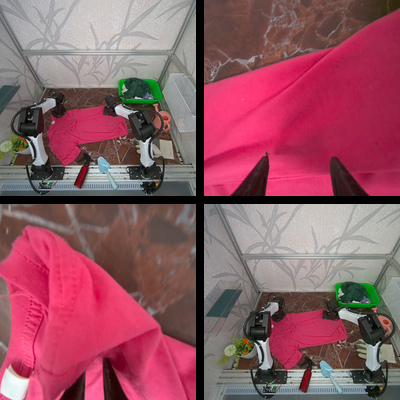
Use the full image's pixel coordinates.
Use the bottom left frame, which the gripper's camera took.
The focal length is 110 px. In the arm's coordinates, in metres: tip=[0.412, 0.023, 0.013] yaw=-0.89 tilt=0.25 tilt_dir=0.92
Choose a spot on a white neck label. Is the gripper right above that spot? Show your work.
White neck label: at (14, 383)
Going straight down, the gripper lands at: (92, 363)
Gap right in the image ≈ -0.072 m
Gap up in the image ≈ -0.022 m
Image right, in the arm's axes = (cos(yaw), sin(yaw)) = (cos(-0.89), sin(-0.89)) = (0.629, -0.777)
Image up, in the arm's axes = (-sin(yaw), cos(yaw)) = (0.777, 0.629)
Move = gap right × image right + gap up × image up = -0.072 × (0.629, -0.777) + (-0.022) × (0.777, 0.629) = (-0.062, 0.042) m
Goal = tip + move = (0.412, 0.023) + (-0.062, 0.042) = (0.350, 0.065) m
Length of the move = √((-0.062)² + 0.042²) = 0.075 m
Lined up (within 0.02 m)? 0.075 ≥ 0.02, so no
